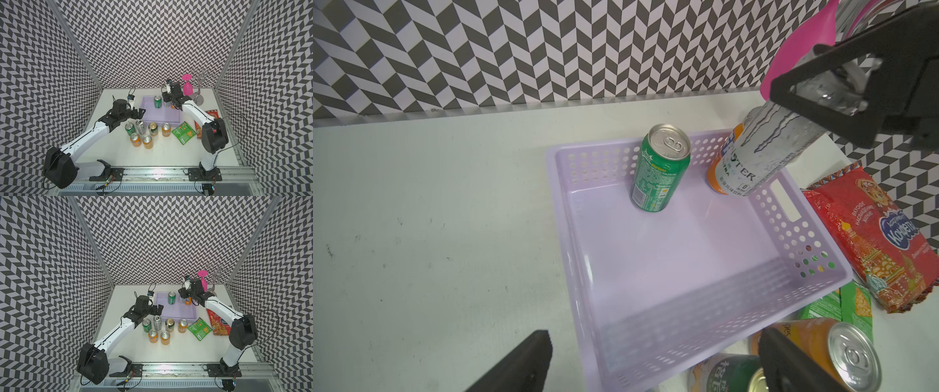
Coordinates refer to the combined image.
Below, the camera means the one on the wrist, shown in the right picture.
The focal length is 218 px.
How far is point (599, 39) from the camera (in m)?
0.38
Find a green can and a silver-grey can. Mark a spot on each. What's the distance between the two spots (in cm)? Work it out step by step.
Green can: pixel (659, 168), depth ≈ 26.4 cm
Silver-grey can: pixel (764, 149), depth ≈ 22.1 cm
Offset across the image ≈ 10.1 cm
Depth offset = 26.4 - 22.1 = 4.3 cm
Distance = √(offset across the image² + depth offset²) = √(10.1² + 4.3²) = 11.0 cm
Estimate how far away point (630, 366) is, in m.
0.25
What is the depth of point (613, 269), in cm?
29.9
